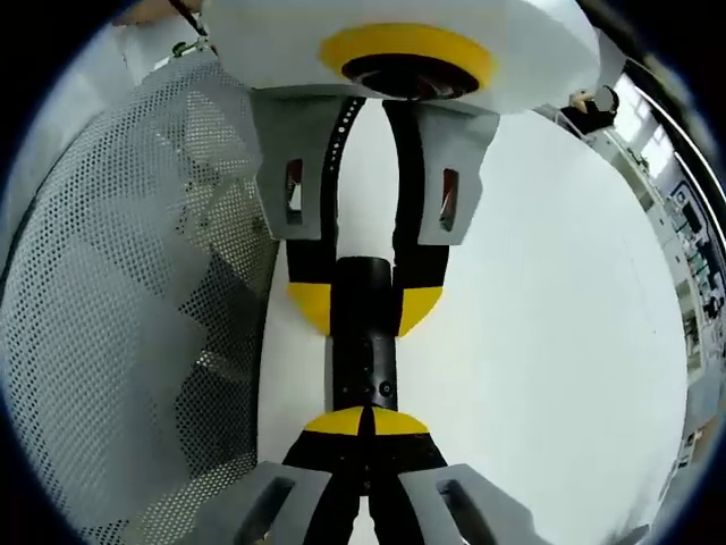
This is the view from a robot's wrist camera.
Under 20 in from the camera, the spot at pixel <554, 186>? Yep
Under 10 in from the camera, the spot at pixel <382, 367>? Yep
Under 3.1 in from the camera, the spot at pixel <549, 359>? Nope
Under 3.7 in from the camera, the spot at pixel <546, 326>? Nope
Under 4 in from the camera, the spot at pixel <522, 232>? Nope
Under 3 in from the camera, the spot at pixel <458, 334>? Nope
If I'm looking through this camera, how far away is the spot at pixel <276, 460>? Its depth is about 4.9 in.
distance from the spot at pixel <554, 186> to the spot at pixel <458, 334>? Approximately 12.3 in.
